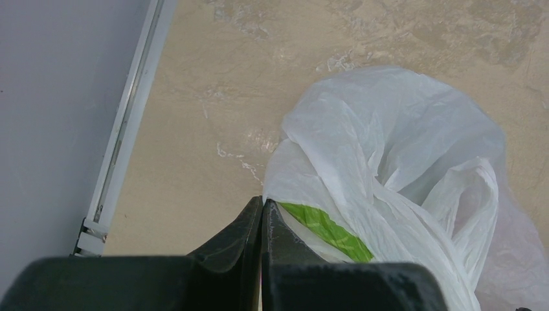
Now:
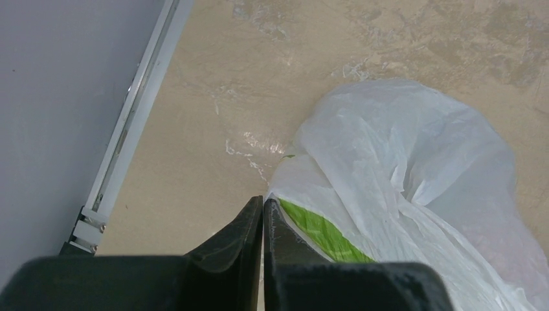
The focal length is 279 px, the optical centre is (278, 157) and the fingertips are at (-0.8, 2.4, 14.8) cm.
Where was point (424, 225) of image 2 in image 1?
[396, 208]
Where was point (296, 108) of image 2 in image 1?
[283, 106]
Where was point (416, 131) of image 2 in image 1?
[397, 114]
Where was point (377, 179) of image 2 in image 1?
[358, 164]
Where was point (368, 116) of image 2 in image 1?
[349, 100]
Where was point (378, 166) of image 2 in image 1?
[359, 151]
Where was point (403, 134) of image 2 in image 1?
[384, 117]
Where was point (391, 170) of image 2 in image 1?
[369, 155]
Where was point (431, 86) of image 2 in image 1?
[418, 72]
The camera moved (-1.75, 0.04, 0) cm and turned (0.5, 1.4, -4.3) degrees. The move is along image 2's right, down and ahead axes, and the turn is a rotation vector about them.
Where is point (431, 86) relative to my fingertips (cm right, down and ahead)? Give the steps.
Same point in image 1: (418, 72)
Lens distortion: small
Corrected for the turn = (418, 72) rotated by (-0.5, -1.4, 4.3) degrees = (415, 86)
Shift in x = 415 - 431 = -16 px
Pixels from centre = 415 - 278 = 137 px
Depth = (focal length * move right - pixels from centre * move ahead) / shift = (279 * (-1.75) - 137 * 0) / (-16) = (-488.25 - 0) / (-16) = -488.25 / (-16) = 30.5 cm
Right of the camera ≈ 16.9 cm
Down from the camera ≈ -7.9 cm
From the fingertips = (right, down, depth) - fingertips = (16.9, -7.9, 30.5) - (-0.8, 2.4, 14.8) = (17.7, -10.3, 15.7) cm
Between the fingers? no
